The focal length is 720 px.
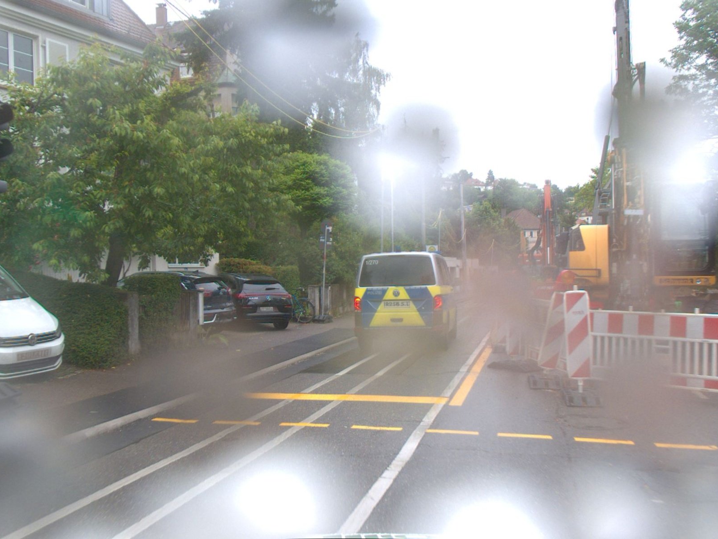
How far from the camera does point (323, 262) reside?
2497cm

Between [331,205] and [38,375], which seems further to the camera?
[331,205]

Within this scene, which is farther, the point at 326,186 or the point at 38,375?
the point at 326,186

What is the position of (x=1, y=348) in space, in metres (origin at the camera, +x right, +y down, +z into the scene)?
(-4.74, 0.99, 9.50)

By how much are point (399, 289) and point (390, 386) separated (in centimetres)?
395

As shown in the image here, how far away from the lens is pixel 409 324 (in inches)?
542

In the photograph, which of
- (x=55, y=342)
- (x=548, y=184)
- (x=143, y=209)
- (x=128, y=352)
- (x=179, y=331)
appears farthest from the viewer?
(x=548, y=184)

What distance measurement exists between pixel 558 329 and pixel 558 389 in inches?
31.7

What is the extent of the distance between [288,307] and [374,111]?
90.0ft

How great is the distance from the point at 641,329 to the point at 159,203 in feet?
26.2

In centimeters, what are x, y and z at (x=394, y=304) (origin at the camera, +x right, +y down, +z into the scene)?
(68, 64, 1386)

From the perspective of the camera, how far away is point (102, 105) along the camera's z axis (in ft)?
35.6

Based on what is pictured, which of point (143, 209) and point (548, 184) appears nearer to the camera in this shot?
point (143, 209)

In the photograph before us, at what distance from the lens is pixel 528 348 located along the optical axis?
12.2 meters

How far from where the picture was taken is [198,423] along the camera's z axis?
7698 mm

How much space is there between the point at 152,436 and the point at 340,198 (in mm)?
19428

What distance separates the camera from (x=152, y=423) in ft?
25.1

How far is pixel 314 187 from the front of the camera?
2598cm

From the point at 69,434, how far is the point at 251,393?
123 inches

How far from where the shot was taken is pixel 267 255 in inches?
1119

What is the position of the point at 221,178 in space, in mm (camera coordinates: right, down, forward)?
(-2620, -1640, 13672)

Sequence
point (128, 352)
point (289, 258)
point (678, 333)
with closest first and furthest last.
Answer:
point (678, 333) < point (128, 352) < point (289, 258)

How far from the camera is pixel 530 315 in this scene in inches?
478
